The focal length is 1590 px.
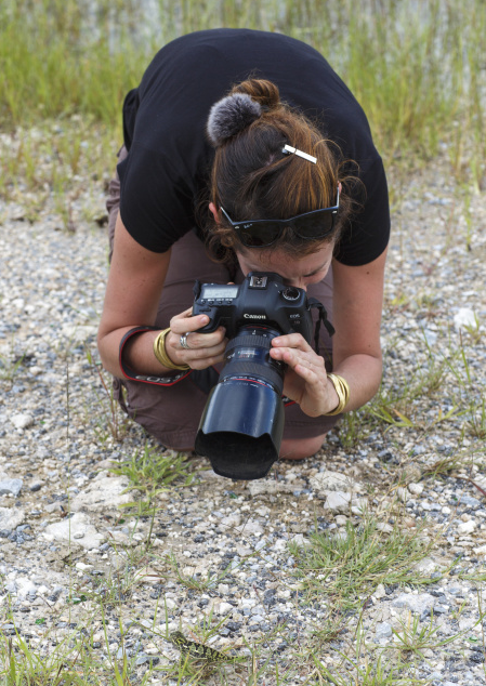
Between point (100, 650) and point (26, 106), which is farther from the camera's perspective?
point (26, 106)

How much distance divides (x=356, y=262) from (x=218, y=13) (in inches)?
252

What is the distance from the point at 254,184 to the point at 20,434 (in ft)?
5.88

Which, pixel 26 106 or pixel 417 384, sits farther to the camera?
pixel 26 106

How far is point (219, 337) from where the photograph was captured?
11.9 feet

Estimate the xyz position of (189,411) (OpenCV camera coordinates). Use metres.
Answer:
(-0.16, 0.21, 4.75)

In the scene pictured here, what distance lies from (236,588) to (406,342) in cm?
201

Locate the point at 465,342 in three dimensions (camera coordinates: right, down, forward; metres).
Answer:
(0.79, 0.00, 5.63)

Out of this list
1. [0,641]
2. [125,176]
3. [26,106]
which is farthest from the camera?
[26,106]

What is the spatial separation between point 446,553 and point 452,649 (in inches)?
22.4

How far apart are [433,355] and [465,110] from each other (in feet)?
9.49

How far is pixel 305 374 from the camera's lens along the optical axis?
3575 millimetres

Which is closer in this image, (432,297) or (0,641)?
(0,641)

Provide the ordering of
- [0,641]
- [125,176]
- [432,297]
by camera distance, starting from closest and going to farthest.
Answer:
[0,641] < [125,176] < [432,297]

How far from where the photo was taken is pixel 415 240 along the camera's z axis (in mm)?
6809

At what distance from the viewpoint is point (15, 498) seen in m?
4.37

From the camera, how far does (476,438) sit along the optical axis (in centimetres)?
478

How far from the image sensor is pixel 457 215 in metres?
7.03

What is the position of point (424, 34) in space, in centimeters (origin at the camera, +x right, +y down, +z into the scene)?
(101, -171, 884)

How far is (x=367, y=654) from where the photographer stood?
344 centimetres

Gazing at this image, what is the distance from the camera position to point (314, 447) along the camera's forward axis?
15.3 ft

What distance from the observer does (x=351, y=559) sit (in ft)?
12.8

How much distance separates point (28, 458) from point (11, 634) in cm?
131
